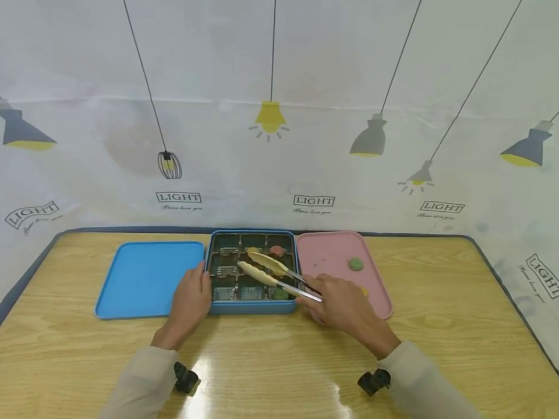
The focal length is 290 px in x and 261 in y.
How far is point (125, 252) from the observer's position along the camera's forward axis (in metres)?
0.634

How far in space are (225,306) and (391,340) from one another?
30.1 cm

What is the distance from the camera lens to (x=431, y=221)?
0.691 metres

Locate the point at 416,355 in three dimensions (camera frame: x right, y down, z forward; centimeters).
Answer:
(18.1, 21.4, 38.2)

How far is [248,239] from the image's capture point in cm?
63.9

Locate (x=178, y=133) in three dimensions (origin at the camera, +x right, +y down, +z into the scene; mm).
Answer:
(-180, -150, 522)

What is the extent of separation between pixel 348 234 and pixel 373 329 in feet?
1.037

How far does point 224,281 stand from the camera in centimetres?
57.0

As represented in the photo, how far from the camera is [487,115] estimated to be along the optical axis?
0.486m

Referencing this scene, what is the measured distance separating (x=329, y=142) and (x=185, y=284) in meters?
0.384

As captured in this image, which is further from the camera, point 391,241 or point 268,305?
point 391,241

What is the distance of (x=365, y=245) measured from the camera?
27.31 inches

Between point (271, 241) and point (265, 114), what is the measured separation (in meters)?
0.350

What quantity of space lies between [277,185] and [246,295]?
25.7cm

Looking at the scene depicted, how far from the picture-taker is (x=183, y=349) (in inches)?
20.46

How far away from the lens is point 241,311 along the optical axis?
1.834 ft

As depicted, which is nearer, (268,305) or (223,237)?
(268,305)

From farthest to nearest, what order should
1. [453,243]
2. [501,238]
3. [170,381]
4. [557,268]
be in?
[453,243] > [501,238] > [557,268] > [170,381]

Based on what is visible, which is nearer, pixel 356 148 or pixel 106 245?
pixel 356 148

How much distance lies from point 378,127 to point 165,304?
1.751 ft

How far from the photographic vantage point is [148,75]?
443 millimetres

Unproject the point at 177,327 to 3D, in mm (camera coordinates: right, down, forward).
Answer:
(-160, 204, 459)

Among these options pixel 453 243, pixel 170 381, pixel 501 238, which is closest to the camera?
pixel 170 381
